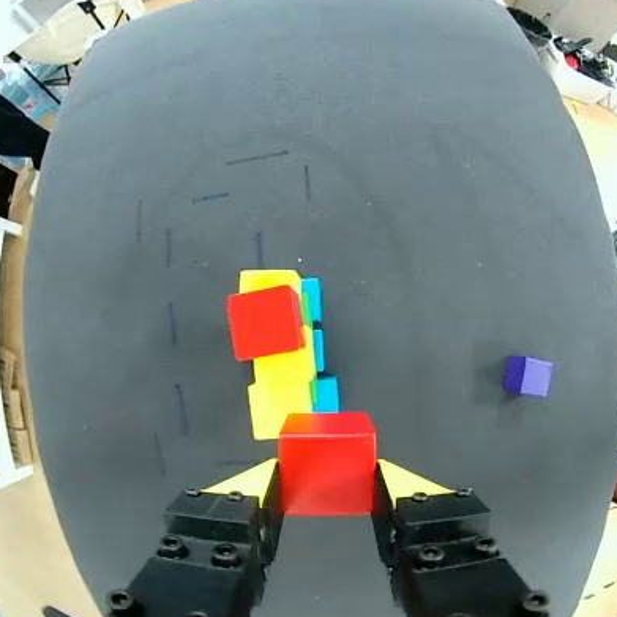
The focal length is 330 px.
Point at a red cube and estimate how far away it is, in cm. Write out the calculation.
Pixel: (264, 316)
Endpoints: (231, 328), (301, 316)
Apparent span = √((301 - 231)² + (328 - 316)²) = 71 px
Real span ≈ 3.2 cm
Distance = focal length · real span / apparent span = 330 · 3.2 / 71 = 14.9 cm
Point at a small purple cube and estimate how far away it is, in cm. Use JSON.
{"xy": [529, 374], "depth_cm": 23.1}
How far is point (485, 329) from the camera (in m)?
0.26
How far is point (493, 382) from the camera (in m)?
0.26
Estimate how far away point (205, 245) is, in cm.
26.5
